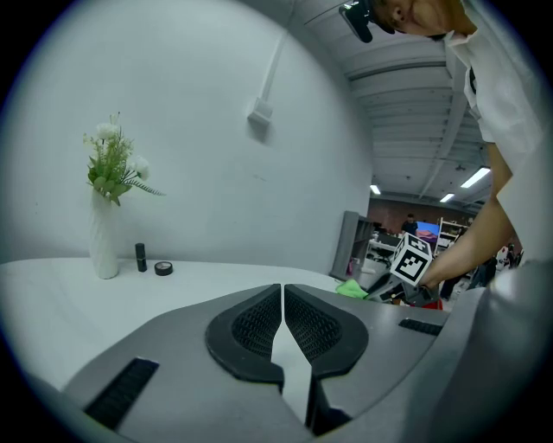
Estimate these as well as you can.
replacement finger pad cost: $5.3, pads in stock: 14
Of point column 346, row 233 and point column 282, row 326, which lies nearer to the camera?
Answer: point column 282, row 326
Does the camera see point column 341, row 301 from a shorter distance than the point located at column 349, row 288? True or false?
Answer: true
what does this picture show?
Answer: A fisheye view over a gripper of a white table with a vase of flowers, and a person on the right holding a device with a marker cube on it.
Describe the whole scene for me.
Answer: A wrist or hand-held camera looks past its own dark gripper fingers at a white table against a plain wall, with a white vase of flowers and a couple of small black items on the left. On the right, someone in a white top is holding a device with a black-and-white marker cube, near something bright green. Behind them is a cluttered indoor workspace with ceiling lights.
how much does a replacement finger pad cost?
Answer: $5.3
Guess how far point column 397, row 180 is from the lens. [inches] Roughly is fine.
Answer: 114
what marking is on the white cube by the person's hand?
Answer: A black-and-white square fiducial-style pattern
